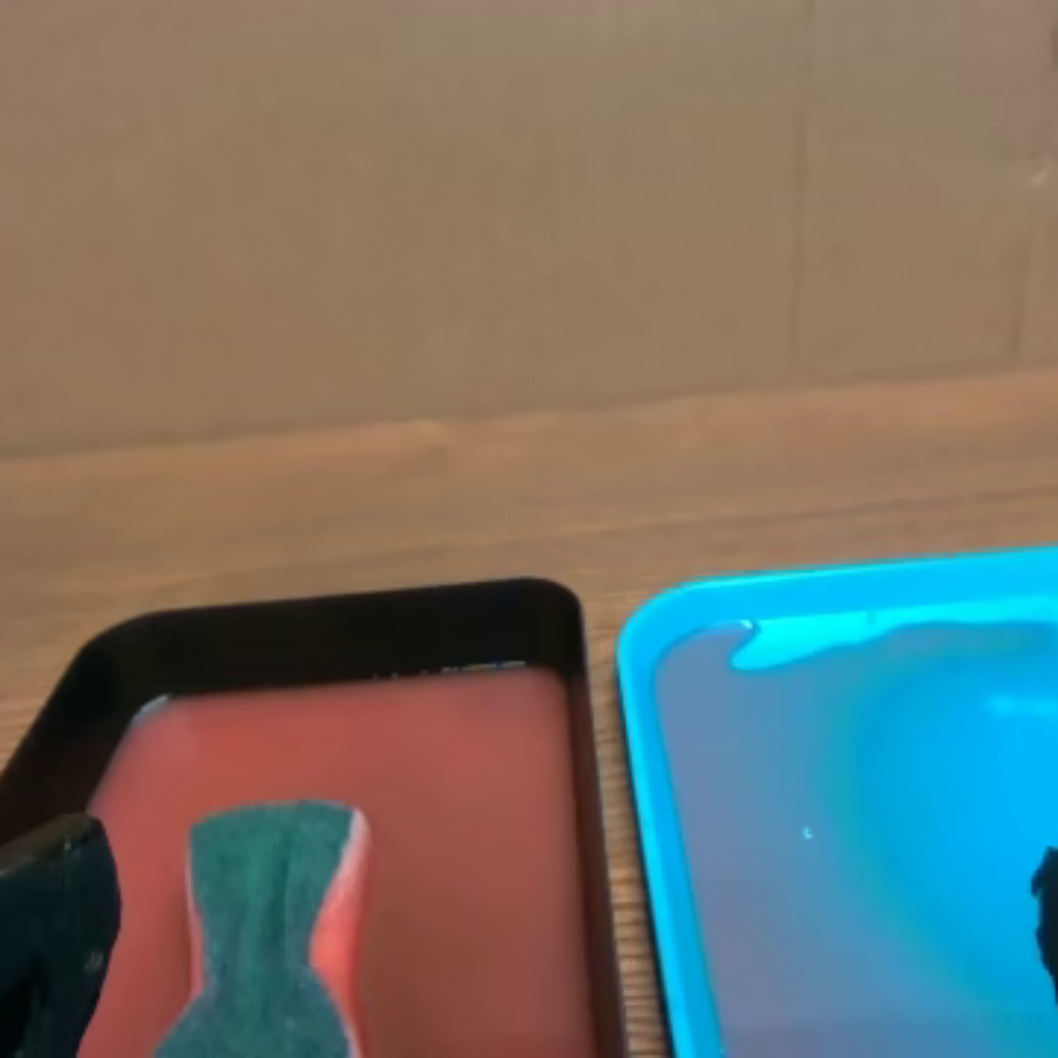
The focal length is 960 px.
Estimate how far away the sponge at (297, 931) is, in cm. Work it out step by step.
Actual size ≈ 4.4 cm
Edges: (193, 928), (357, 933)
Size in pixels = sqrt((357 - 193)^2 + (933 - 928)^2) = 164 px
Distance = focal length * actual size / size in pixels = 960 * 4.4 / 164 = 25.8 cm
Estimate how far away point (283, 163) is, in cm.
54.8
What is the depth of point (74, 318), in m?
0.587
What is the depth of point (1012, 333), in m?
0.619
